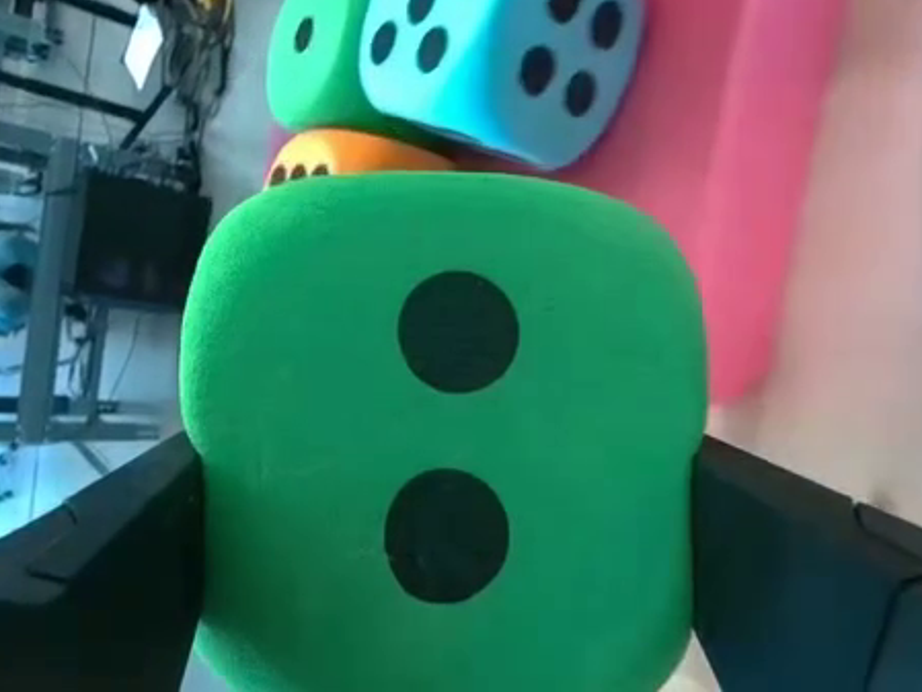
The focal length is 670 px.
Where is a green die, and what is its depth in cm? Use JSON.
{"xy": [448, 426], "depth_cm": 9.0}
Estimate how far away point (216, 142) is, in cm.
284.9
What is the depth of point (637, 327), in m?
0.09
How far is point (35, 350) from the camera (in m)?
2.63
